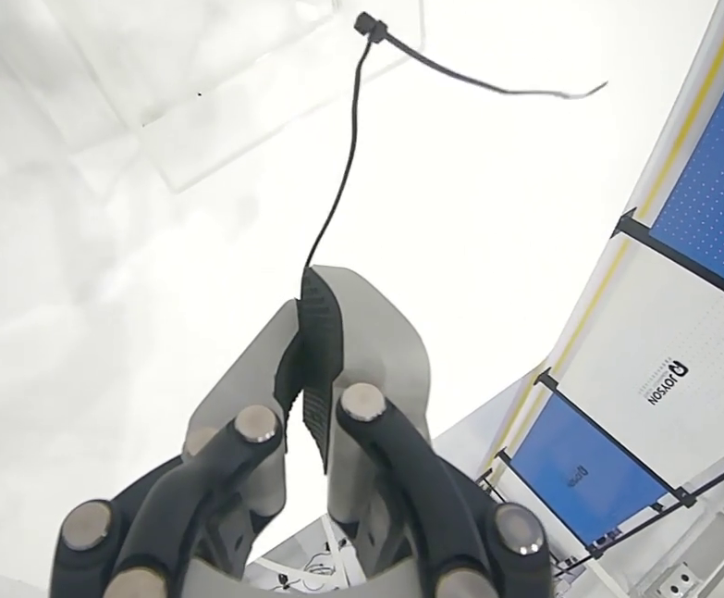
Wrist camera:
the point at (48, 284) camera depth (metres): 0.162
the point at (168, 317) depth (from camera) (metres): 0.209
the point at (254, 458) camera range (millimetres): 75
